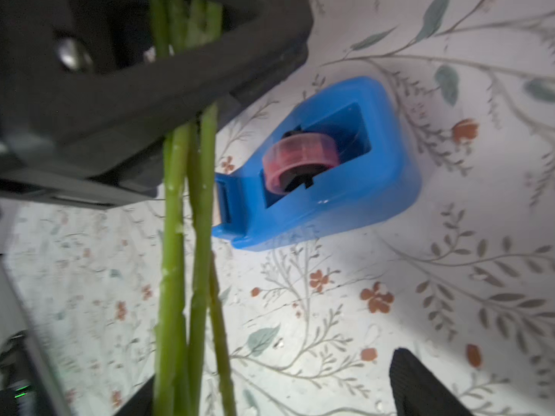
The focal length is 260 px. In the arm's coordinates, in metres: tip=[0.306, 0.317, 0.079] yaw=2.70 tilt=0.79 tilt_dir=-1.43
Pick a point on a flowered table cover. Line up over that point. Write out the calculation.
Flowered table cover: pixel (509, 279)
Spot straight below the gripper: (347, 329)
Gap right in the picture ~ 0.077 m
Gap up in the picture ~ 0.029 m
Picture right, in the arm's axes = (cos(yaw), sin(yaw)) = (cos(2.70), sin(2.70)) = (-0.904, 0.427)
Picture up, in the arm's axes = (-sin(yaw), cos(yaw)) = (-0.427, -0.904)
Move = gap right * picture right + gap up * picture up = 0.077 * (-0.904, 0.427) + 0.029 * (-0.427, -0.904) = (-0.082, 0.007) m
Goal = tip + move = (0.306, 0.317) + (-0.082, 0.007) = (0.224, 0.324) m
Length of the move = sqrt((-0.082)**2 + 0.007**2) = 0.082 m
Lined up to begin with (within 0.02 m)? 0.082 >= 0.02, so no
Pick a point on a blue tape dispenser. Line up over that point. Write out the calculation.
Blue tape dispenser: pixel (328, 178)
Spot straight below the gripper: (347, 329)
Gap right in the picture ~ 0.009 m, after correcting for the viewing angle (in raw pixels, the point is left of the landing spot)
Gap up in the picture ~ 0.070 m
Picture right, in the arm's axes = (cos(yaw), sin(yaw)) = (cos(2.70), sin(2.70)) = (-0.904, 0.427)
Picture up, in the arm's axes = (-sin(yaw), cos(yaw)) = (-0.427, -0.904)
Move = gap right * picture right + gap up * picture up = 0.009 * (-0.904, 0.427) + 0.070 * (-0.427, -0.904) = (-0.038, -0.059) m
Goal = tip + move = (0.306, 0.317) + (-0.038, -0.059) = (0.268, 0.258) m
Length of the move = sqrt((-0.038)**2 + (-0.059)**2) = 0.070 m
Lined up to begin with (within 0.02 m)? 0.070 >= 0.02, so no
